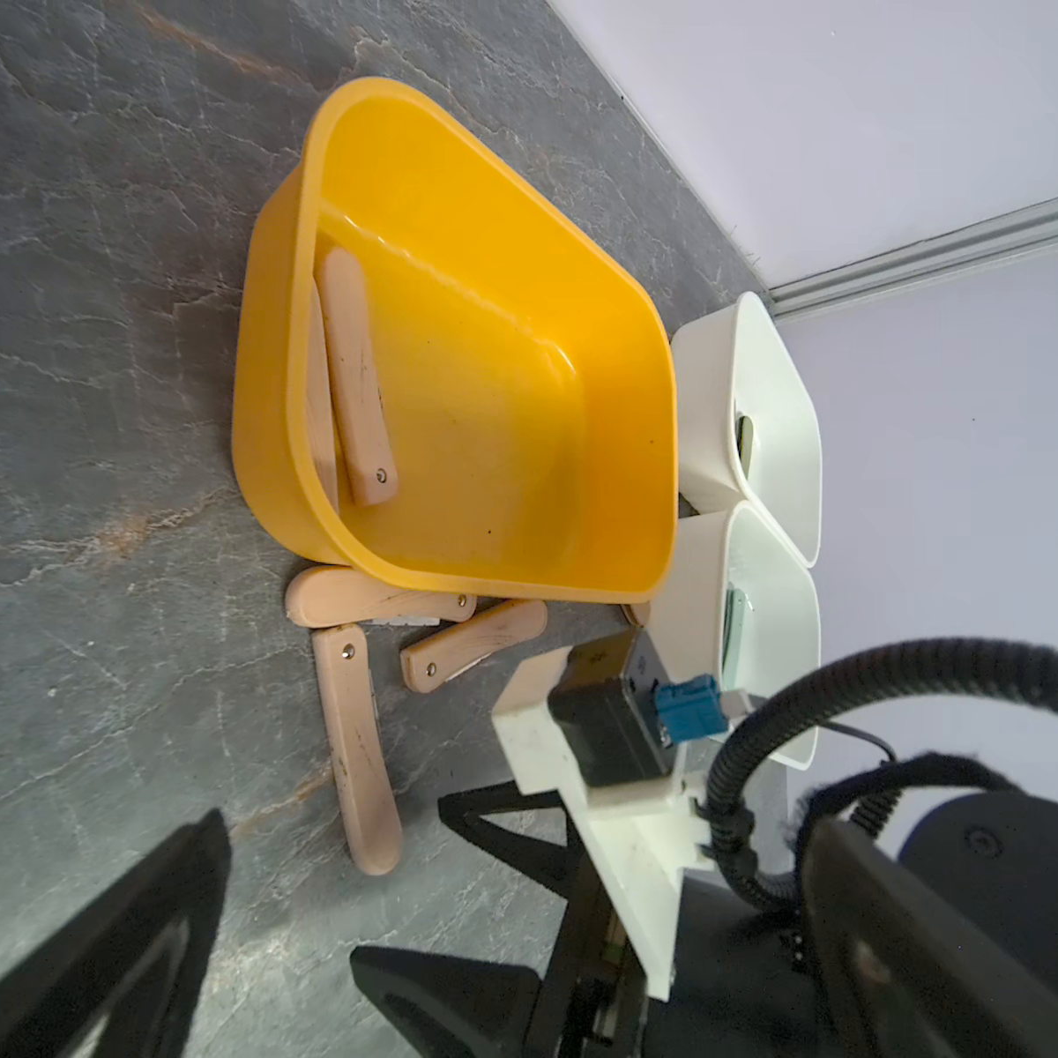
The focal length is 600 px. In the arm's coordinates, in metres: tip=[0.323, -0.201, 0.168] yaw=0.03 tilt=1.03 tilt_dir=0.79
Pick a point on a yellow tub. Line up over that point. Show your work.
Yellow tub: pixel (523, 361)
Going straight down, the gripper lands at: (136, 743)
Gap right in the picture ≈ 0.190 m
Gap up in the picture ≈ 0.179 m
Picture right, in the arm's axes = (cos(yaw), sin(yaw)) = (cos(0.03), sin(0.03)) = (1.000, 0.030)
Picture up, in the arm's axes = (-sin(yaw), cos(yaw)) = (-0.030, 1.000)
Move = gap right × picture right + gap up × picture up = 0.190 × (1.000, 0.030) + 0.179 × (-0.030, 1.000) = (0.185, 0.185) m
Target = tip + move = (0.323, -0.201) + (0.185, 0.185) = (0.508, -0.016) m
Distance to move = √(0.185² + 0.185²) = 0.262 m
Lined up already (within 0.02 m)? 0.262 ≥ 0.02, so no
